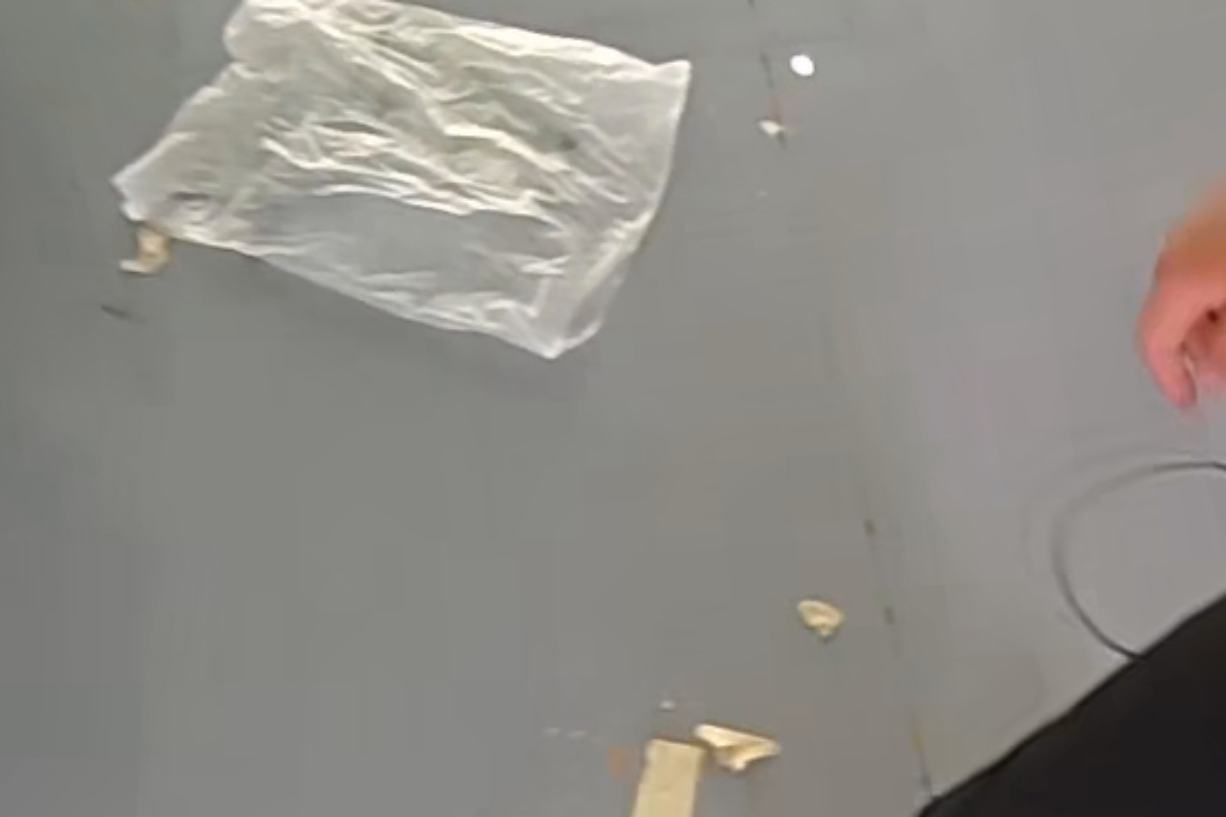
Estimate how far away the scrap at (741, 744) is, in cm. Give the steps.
Endpoints: (692, 732), (778, 753)
Physical size ≈ 9.0 cm
Apparent size = √((778 − 692)² + (753 − 732)²) = 89 px
Focal length ≈ 1320 px
Distance = focal length × physical size / apparent size = 1320 × 9.0 / 89 = 133.5 cm
